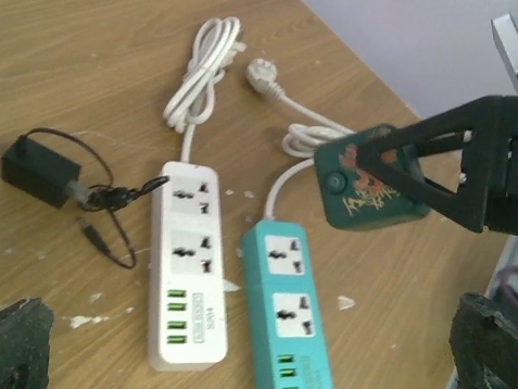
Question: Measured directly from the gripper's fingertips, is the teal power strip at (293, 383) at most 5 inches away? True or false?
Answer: False

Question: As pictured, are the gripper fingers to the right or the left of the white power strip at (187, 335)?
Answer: Right

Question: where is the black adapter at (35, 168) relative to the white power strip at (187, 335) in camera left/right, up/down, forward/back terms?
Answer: Left: 4.3 inches / up: 4.5 inches / forward: 0.4 inches

